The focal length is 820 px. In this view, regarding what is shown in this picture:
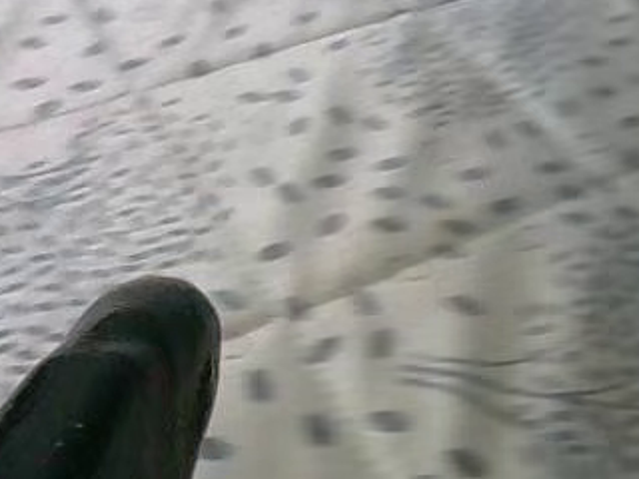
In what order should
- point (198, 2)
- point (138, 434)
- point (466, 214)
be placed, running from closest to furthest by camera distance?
1. point (138, 434)
2. point (466, 214)
3. point (198, 2)

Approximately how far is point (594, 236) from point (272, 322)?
0.088 m

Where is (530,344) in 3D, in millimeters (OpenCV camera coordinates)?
(50, 25, 186)

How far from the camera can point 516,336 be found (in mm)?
188

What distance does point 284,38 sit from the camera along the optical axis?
0.895 ft

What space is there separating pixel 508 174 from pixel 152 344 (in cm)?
16.1

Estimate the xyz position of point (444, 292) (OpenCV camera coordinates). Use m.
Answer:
(0.031, 0.013, 0.198)

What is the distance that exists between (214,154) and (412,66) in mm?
72

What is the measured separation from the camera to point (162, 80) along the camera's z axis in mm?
260

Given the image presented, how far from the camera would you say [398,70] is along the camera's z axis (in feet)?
0.850

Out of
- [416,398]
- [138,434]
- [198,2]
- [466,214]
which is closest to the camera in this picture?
[138,434]

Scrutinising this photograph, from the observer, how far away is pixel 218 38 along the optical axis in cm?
27.4

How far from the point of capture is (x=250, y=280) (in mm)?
204

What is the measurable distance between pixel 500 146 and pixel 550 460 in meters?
0.101

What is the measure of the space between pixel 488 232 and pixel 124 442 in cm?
15.3

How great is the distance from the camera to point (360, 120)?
0.798 feet

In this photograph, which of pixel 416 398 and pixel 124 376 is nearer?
pixel 124 376

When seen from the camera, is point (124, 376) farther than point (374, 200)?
No

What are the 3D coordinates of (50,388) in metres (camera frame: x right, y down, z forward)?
(-0.024, 0.013, 0.074)

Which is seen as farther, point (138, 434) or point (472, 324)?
point (472, 324)

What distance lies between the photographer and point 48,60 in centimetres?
26.9

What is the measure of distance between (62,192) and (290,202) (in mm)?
61

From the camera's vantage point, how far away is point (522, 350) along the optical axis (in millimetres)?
185
